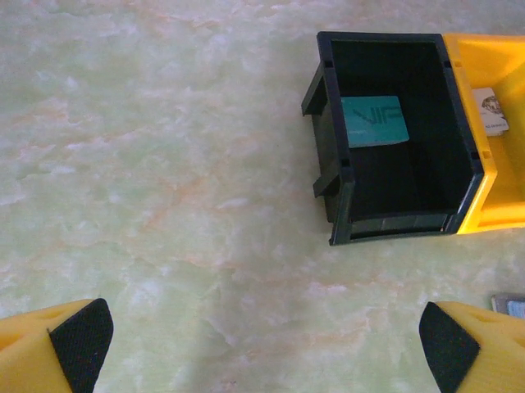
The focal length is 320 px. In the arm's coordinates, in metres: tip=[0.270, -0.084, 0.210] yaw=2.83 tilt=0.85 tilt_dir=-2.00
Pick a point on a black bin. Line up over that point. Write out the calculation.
Black bin: pixel (337, 189)
Where the gripper would land: (236, 303)
Gap right in the picture ≈ 0.077 m
Gap up in the picture ≈ 0.090 m
Picture right, in the arm's axes = (cos(yaw), sin(yaw)) = (cos(2.83), sin(2.83)) = (-0.952, 0.307)
Picture up, in the arm's axes = (-sin(yaw), cos(yaw)) = (-0.307, -0.952)
Move = gap right × picture right + gap up × picture up = 0.077 × (-0.952, 0.307) + 0.090 × (-0.307, -0.952) = (-0.101, -0.062) m
New position = tip + move = (0.270, -0.084) + (-0.101, -0.062) = (0.169, -0.146) m
Distance to move = √((-0.101)² + (-0.062)²) = 0.119 m
Lined up already (within 0.02 m)? 0.119 ≥ 0.02, so no
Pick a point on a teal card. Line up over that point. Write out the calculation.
Teal card: pixel (376, 121)
Where the gripper would land: (236, 303)
Gap right in the picture ≈ 0.138 m
Gap up in the picture ≈ 0.183 m
Picture right, in the arm's axes = (cos(yaw), sin(yaw)) = (cos(2.83), sin(2.83)) = (-0.952, 0.307)
Picture up, in the arm's axes = (-sin(yaw), cos(yaw)) = (-0.307, -0.952)
Move = gap right × picture right + gap up × picture up = 0.138 × (-0.952, 0.307) + 0.183 × (-0.307, -0.952) = (-0.188, -0.132) m
New position = tip + move = (0.270, -0.084) + (-0.188, -0.132) = (0.082, -0.216) m
Distance to move = √((-0.188)² + (-0.132)²) = 0.230 m
Lined up already (within 0.02 m)? 0.230 ≥ 0.02, so no
